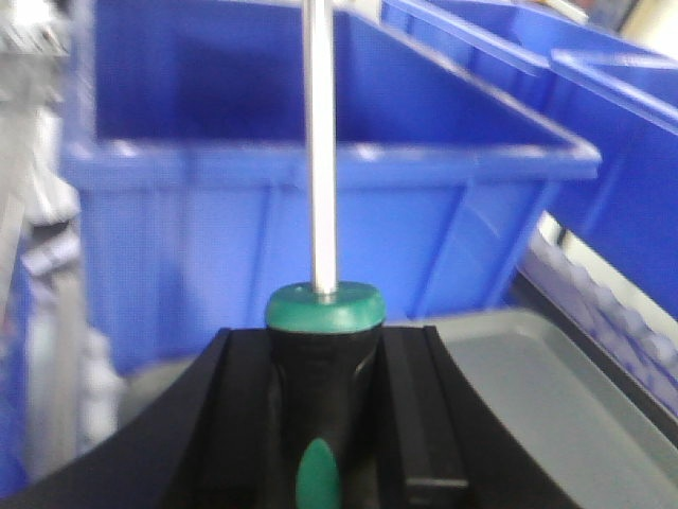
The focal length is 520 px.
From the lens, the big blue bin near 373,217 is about 347 mm away.
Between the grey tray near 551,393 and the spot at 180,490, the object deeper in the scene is the grey tray near 551,393.
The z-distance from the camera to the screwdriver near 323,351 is 97 mm.
